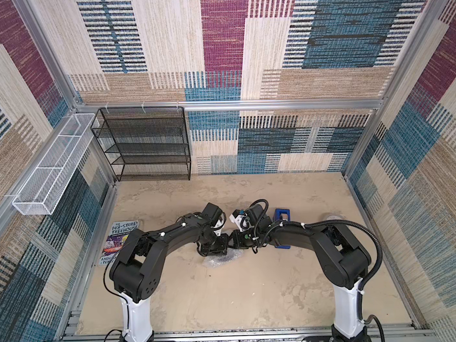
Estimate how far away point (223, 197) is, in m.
1.151
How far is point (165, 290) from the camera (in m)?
0.881
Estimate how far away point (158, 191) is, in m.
1.171
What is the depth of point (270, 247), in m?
0.971
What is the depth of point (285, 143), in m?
1.144
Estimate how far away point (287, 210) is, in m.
1.018
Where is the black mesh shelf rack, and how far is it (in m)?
(150, 143), 1.126 m
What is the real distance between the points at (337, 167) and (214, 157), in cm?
62.9
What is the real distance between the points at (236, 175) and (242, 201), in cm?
18.7
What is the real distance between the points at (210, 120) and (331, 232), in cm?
68.3
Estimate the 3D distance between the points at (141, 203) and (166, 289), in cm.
43.7
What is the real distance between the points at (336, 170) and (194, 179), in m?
0.730
